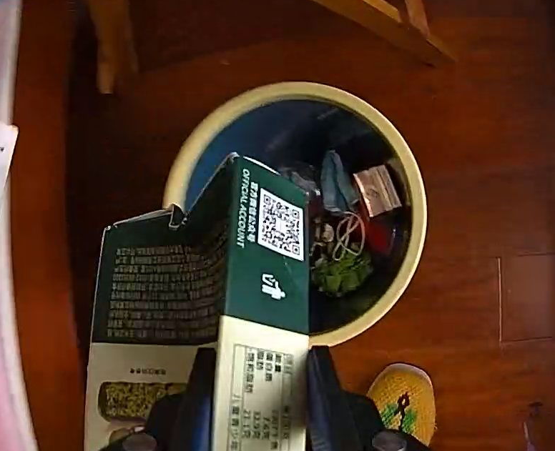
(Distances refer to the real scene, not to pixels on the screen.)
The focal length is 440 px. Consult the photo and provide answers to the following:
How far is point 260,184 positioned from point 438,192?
502mm

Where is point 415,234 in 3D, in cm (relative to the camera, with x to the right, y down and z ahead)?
(11.3, 0.7, 34.8)

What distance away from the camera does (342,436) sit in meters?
0.081

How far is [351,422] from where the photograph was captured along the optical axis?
8.5 cm

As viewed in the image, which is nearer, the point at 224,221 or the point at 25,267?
the point at 224,221

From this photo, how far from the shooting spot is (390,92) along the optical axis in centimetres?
59.1

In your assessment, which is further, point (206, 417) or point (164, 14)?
point (164, 14)

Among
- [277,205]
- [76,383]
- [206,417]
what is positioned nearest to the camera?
[206,417]

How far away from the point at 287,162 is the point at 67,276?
0.348 metres

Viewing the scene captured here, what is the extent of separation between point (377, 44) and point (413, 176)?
1.109ft

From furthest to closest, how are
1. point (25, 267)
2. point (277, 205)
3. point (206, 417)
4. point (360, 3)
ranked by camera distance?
point (25, 267)
point (360, 3)
point (277, 205)
point (206, 417)

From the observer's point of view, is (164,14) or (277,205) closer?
(277,205)

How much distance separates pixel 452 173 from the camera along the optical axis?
567 millimetres

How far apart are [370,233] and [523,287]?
0.246 meters

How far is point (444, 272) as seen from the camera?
56.7cm

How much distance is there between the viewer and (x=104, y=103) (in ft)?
2.346

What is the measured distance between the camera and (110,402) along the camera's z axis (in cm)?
12.8

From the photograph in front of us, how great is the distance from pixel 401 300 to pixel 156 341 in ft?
1.635

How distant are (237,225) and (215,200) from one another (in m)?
0.020

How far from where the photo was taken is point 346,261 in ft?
1.750

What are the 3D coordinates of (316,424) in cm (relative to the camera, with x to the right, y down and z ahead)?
(1.0, 4.7, 9.7)

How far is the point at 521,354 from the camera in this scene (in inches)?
20.97

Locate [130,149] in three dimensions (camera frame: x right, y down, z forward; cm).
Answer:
(-24.6, -12.9, 69.9)
